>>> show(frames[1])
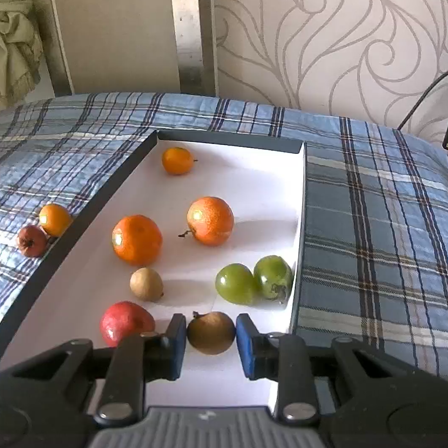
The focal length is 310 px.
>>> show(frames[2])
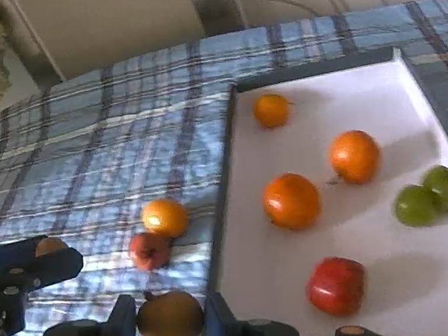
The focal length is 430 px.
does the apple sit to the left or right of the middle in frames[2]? right
